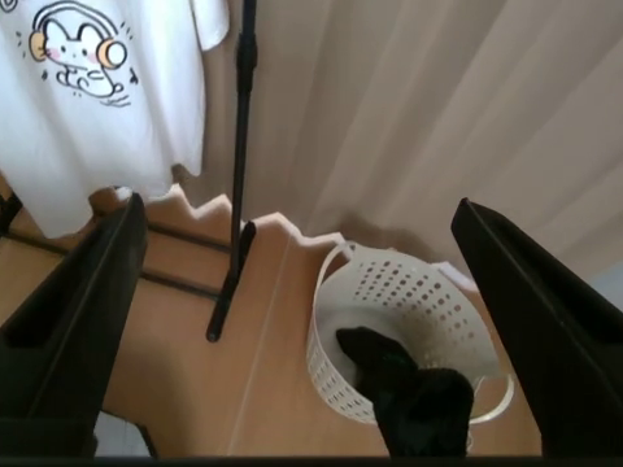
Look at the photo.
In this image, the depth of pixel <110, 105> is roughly 76.4 centimetres.
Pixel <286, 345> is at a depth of 124.1 centimetres.
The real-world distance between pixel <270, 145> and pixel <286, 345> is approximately 57.7 centimetres.
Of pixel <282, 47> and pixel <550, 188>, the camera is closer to pixel <282, 47>.
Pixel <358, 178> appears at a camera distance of 113.3 centimetres.
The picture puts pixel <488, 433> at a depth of 123.8 centimetres.
